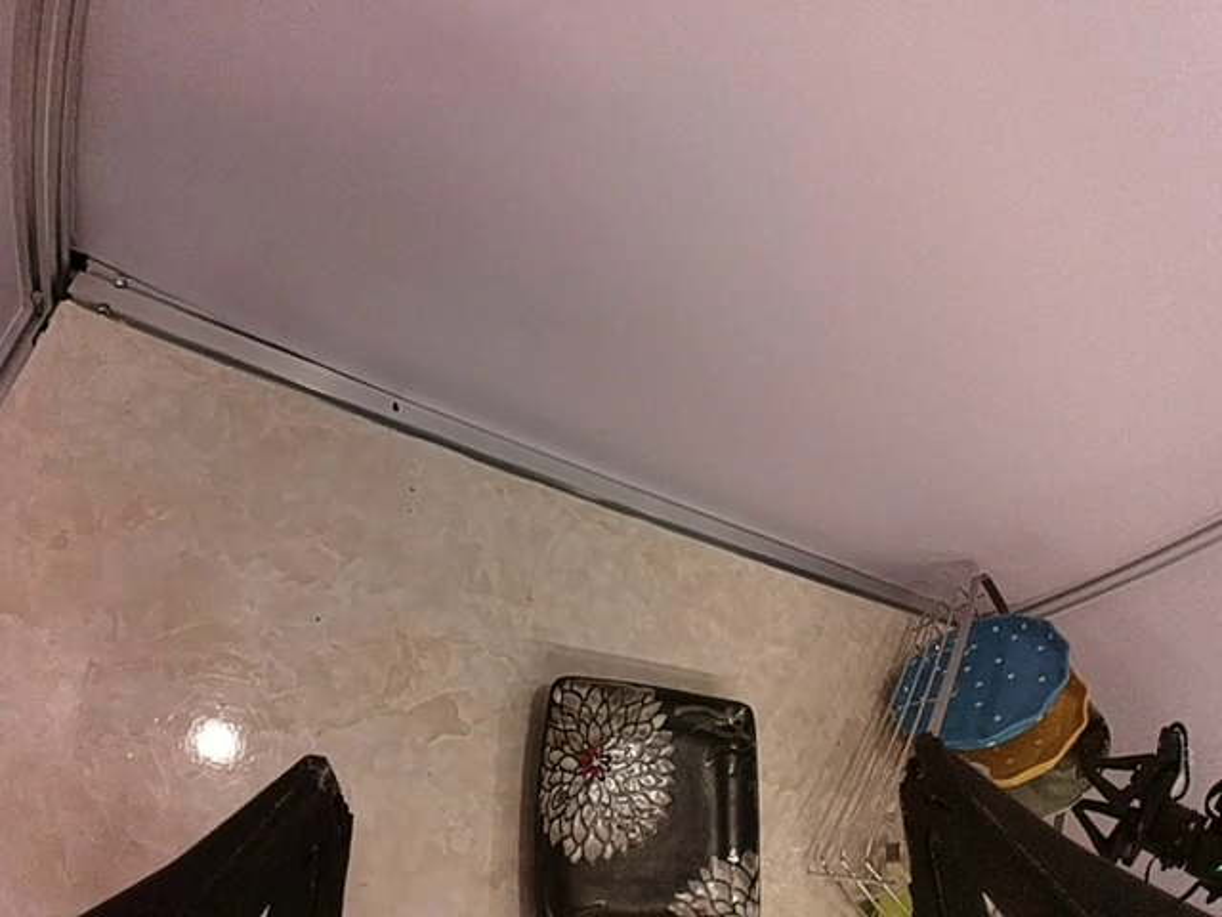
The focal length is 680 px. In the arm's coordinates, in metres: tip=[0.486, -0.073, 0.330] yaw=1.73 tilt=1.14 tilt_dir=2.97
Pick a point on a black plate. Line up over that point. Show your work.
Black plate: at (646, 803)
Where the gripper would land: (287, 810)
Gap right in the picture ≈ 0.244 m
Gap up in the picture ≈ 0.026 m
Picture right, in the arm's axes = (cos(yaw), sin(yaw)) = (cos(1.73), sin(1.73)) = (-0.159, 0.987)
Picture up, in the arm's axes = (-sin(yaw), cos(yaw)) = (-0.987, -0.159)
Move = gap right × picture right + gap up × picture up = 0.244 × (-0.159, 0.987) + 0.026 × (-0.987, -0.159) = (-0.064, 0.237) m
New position = tip + move = (0.486, -0.073) + (-0.064, 0.237) = (0.422, 0.164) m
Distance to move = √((-0.064)² + 0.237²) = 0.245 m
Lined up before moving (within 0.02 m)? 0.245 ≥ 0.02, so no
